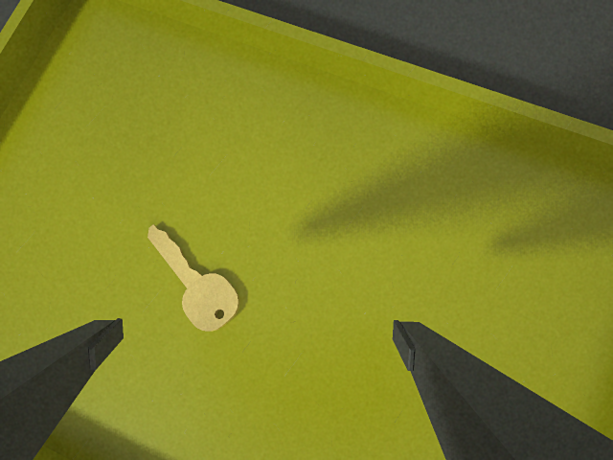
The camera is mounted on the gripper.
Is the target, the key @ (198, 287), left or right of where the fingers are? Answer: Left
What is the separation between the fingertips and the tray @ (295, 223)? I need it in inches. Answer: 2.6 in
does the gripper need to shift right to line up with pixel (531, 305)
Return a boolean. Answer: True
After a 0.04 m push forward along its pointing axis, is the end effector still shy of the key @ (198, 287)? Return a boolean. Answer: True
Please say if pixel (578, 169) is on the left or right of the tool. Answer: Right
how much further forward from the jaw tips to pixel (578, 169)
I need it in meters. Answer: 0.061 m
